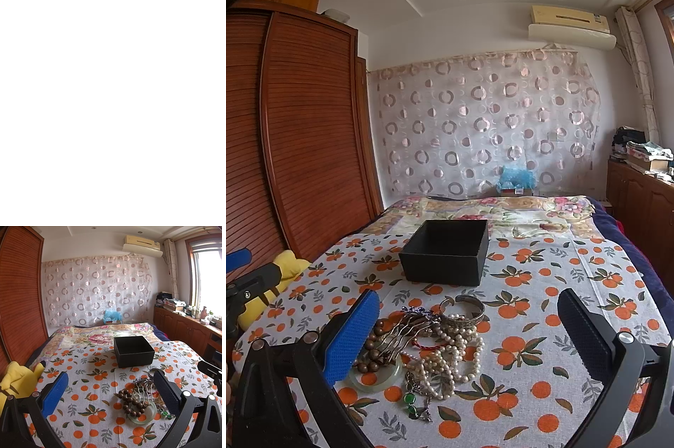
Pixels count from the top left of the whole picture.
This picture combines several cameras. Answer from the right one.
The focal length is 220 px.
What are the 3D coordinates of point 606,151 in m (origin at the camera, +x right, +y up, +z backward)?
(1.552, 0.751, -1.681)

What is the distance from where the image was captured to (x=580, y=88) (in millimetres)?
1507

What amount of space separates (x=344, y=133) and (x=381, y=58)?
58.58 inches

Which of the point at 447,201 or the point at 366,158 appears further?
the point at 447,201

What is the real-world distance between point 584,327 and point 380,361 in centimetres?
23.0

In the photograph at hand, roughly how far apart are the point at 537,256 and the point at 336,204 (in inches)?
44.46

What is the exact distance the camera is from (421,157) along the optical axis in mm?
2226

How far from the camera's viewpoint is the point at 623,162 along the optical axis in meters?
1.476

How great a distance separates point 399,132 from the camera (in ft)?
7.073

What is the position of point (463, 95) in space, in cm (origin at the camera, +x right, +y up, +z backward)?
(10.9, 125.5, -185.8)

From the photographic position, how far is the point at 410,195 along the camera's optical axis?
242.9 centimetres

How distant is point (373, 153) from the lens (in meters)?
2.304

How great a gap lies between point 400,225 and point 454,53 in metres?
1.811

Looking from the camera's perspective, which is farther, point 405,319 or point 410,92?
point 410,92

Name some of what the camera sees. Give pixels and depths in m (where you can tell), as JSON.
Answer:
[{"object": "small green-stone pendant", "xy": [410, 399], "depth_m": 0.167}, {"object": "carved silver cuff", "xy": [465, 309], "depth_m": 0.288}, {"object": "open black square cardboard box", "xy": [444, 252]}, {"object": "silver wavy hair comb", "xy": [403, 328], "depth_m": 0.266}]

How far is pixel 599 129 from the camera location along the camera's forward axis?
1.620 metres

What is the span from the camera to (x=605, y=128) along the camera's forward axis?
1597 millimetres

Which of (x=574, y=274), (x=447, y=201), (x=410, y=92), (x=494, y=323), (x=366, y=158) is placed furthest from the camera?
(x=410, y=92)
